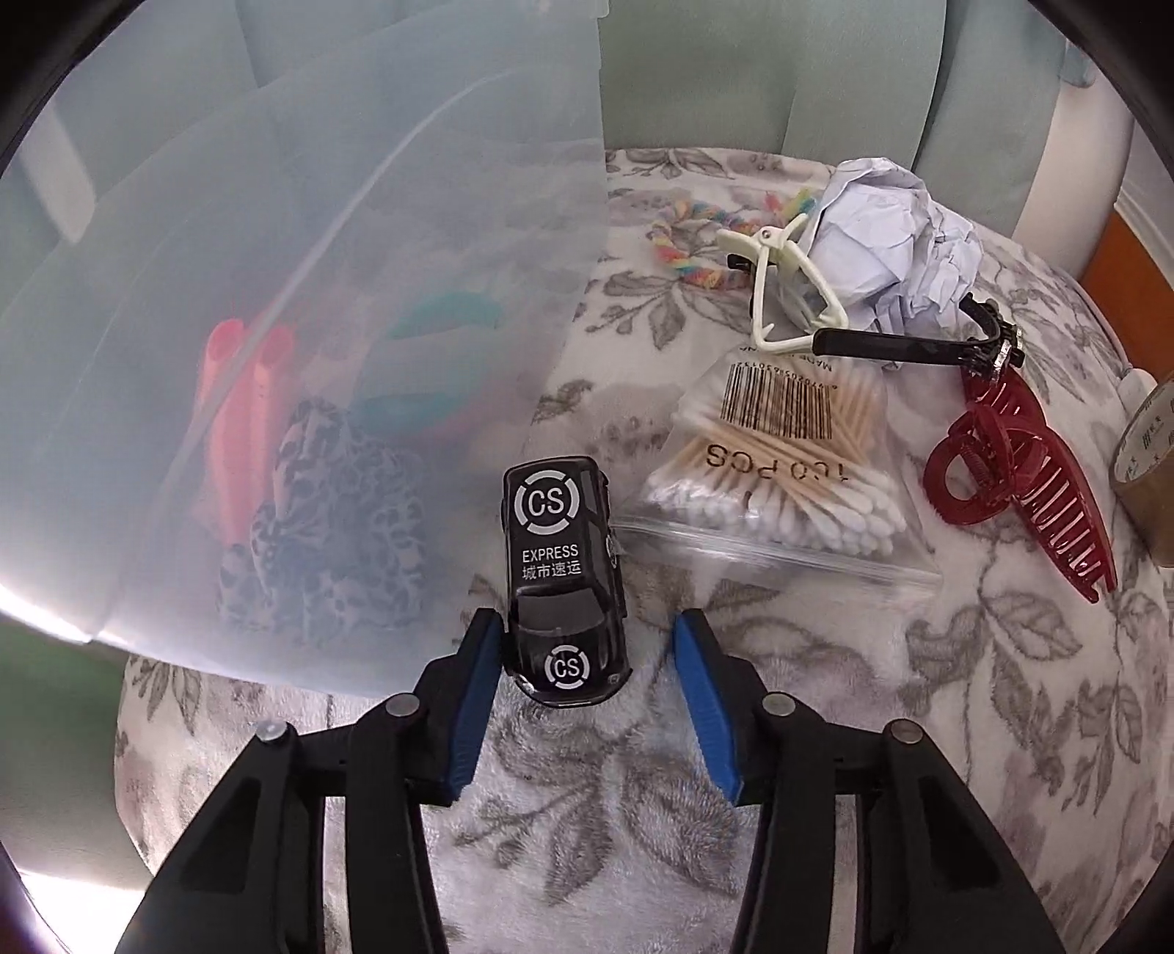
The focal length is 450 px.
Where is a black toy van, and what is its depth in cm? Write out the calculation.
Location: (562, 580)
Edges: (507, 587), (621, 577)
Apparent size = sqrt((621 - 507)**2 + (587 - 577)**2) = 114 px
Real size ~ 3.1 cm
Depth = focal length * real size / apparent size = 450 * 3.1 / 114 = 12.2 cm
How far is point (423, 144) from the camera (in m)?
0.083
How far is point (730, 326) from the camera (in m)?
0.194
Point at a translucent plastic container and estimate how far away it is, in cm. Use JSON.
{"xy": [309, 352], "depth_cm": 7.8}
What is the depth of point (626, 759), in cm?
11.7
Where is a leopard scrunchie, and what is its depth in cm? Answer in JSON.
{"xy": [338, 528], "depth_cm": 10.1}
